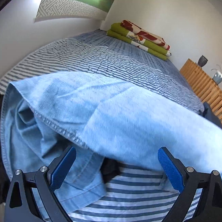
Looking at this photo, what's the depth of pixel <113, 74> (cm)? About 44.9 centimetres.
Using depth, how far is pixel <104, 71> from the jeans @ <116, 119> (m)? About 0.370 metres.
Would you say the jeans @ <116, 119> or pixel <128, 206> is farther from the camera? Pixel <128, 206>.
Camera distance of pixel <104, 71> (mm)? About 444 millimetres.
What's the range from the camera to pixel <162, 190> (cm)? About 19.3 centimetres.
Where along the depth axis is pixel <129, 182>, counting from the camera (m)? About 0.197 metres.
